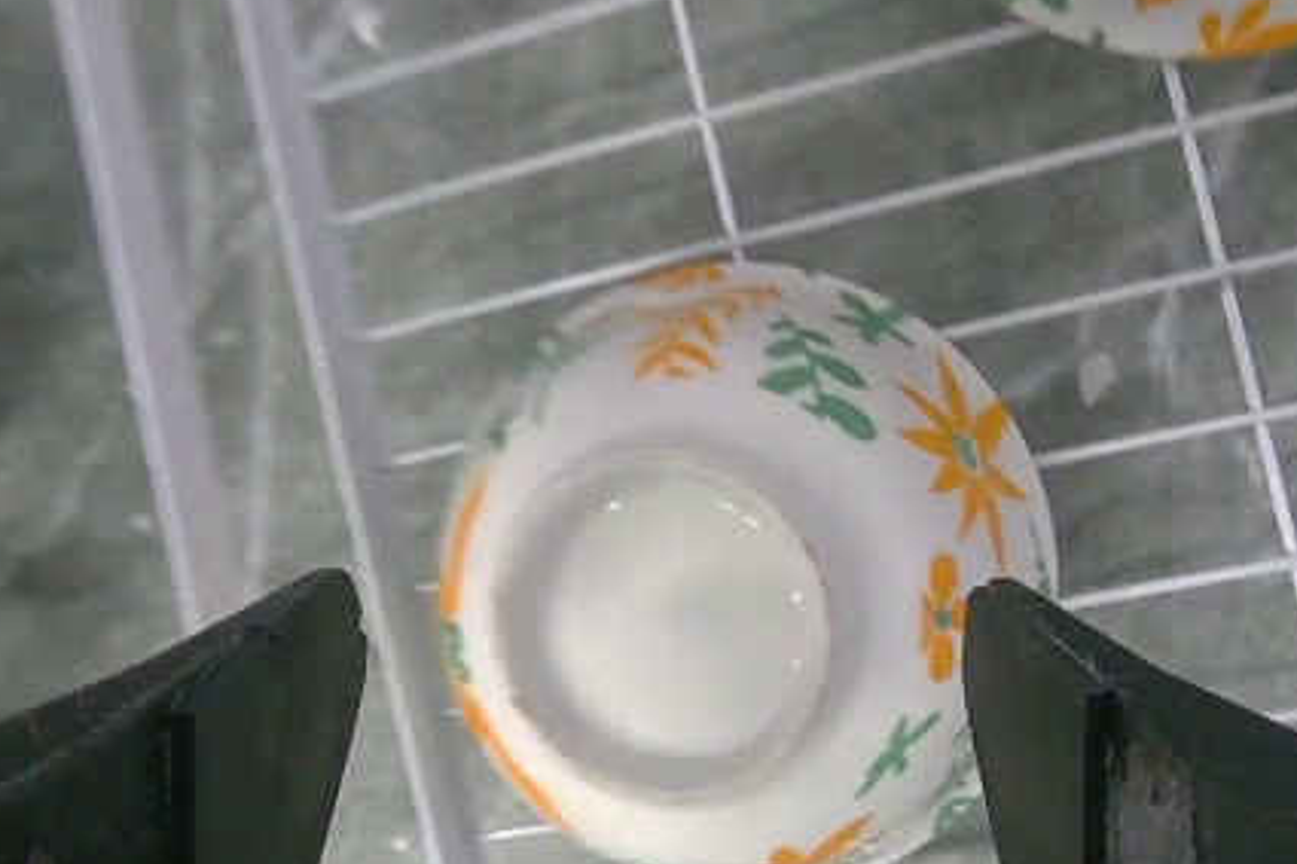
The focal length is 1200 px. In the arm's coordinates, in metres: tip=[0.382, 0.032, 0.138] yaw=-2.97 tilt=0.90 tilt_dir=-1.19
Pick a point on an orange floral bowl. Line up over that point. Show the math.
Orange floral bowl: pixel (740, 493)
Where the gripper would land: (733, 569)
Error right in the picture ~ 0.001 m
Error up in the picture ~ 0.011 m
Picture right, in the arm's axes = (cos(yaw), sin(yaw)) = (cos(-2.97), sin(-2.97)) = (-0.985, -0.171)
Picture up, in the arm's axes = (-sin(yaw), cos(yaw)) = (0.171, -0.985)
Move = error right * picture right + error up * picture up = 0.001 * (-0.985, -0.171) + 0.011 * (0.171, -0.985) = (0.001, -0.011) m
New position = tip + move = (0.382, 0.032) + (0.001, -0.011) = (0.383, 0.021) m
Length of the move = sqrt(0.001**2 + (-0.011)**2) = 0.011 m
Lined up to begin with (within 0.02 m)? 0.011 < 0.02, so yes
